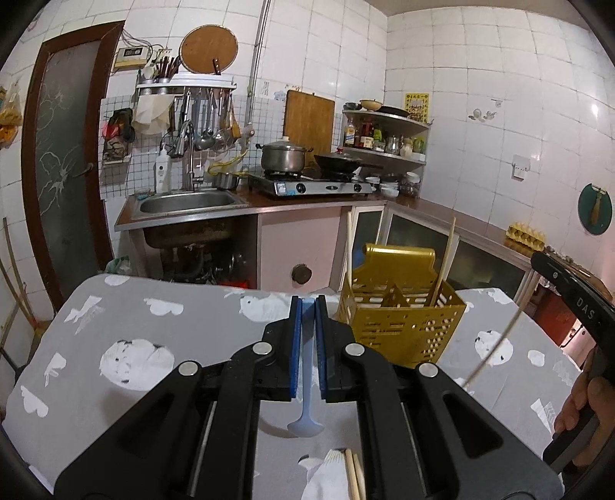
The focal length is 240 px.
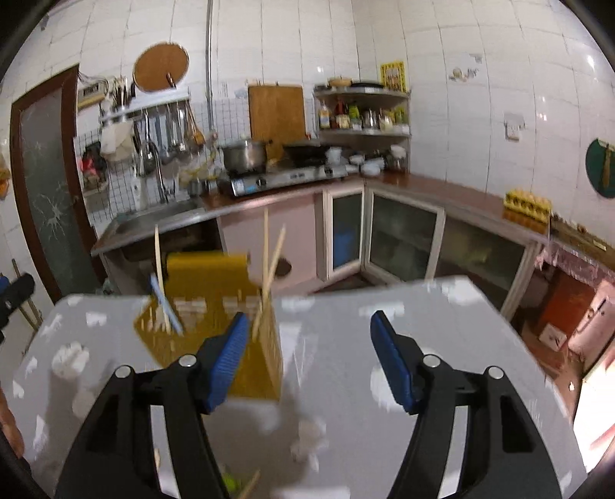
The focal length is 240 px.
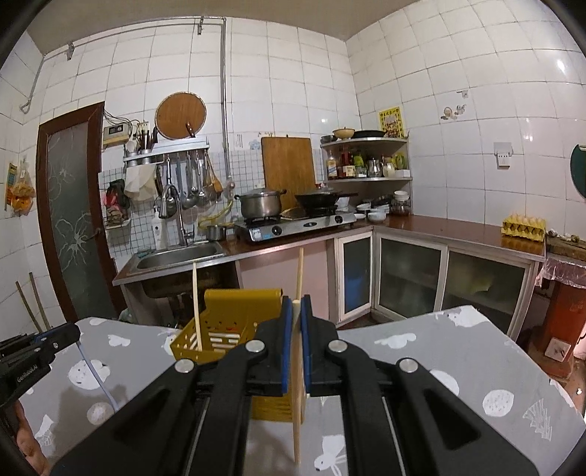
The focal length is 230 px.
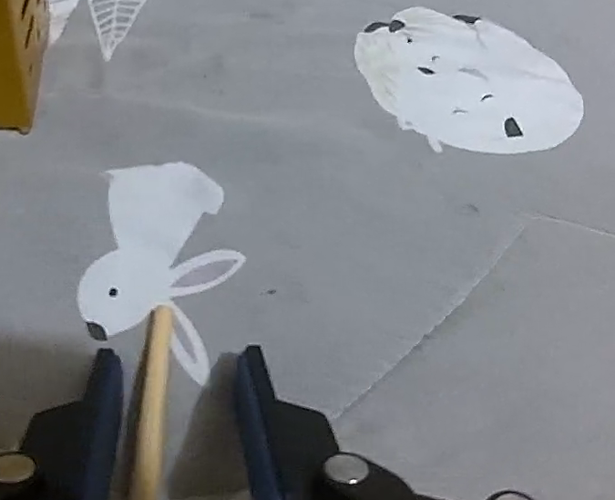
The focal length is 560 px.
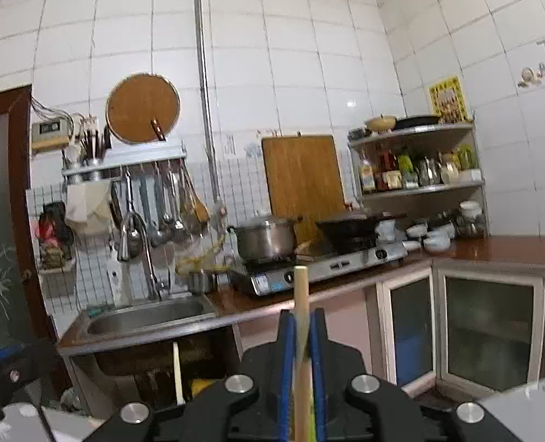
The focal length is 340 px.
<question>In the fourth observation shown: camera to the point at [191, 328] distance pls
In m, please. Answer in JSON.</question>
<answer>{"answer_m": 0.13}</answer>
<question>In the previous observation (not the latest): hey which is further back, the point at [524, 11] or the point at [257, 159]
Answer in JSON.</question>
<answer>{"answer": "point at [524, 11]"}</answer>
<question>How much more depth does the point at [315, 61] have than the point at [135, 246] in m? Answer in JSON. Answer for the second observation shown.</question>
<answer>{"answer_m": 0.57}</answer>
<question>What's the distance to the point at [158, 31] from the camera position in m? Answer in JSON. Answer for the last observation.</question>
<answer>{"answer_m": 1.56}</answer>
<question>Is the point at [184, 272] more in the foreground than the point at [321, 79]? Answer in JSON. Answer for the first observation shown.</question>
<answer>{"answer": true}</answer>
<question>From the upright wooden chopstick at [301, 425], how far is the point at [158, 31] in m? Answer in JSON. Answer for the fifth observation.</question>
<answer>{"answer_m": 1.93}</answer>
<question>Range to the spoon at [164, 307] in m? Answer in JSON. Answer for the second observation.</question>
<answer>{"answer_m": 0.25}</answer>
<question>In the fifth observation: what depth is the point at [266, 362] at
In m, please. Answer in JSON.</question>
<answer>{"answer_m": 0.09}</answer>
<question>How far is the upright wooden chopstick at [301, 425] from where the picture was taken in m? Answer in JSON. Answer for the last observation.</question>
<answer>{"answer_m": 0.11}</answer>
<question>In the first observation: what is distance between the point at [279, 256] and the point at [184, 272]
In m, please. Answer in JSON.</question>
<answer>{"answer_m": 0.59}</answer>
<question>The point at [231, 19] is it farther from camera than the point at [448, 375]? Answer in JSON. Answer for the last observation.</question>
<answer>{"answer": true}</answer>
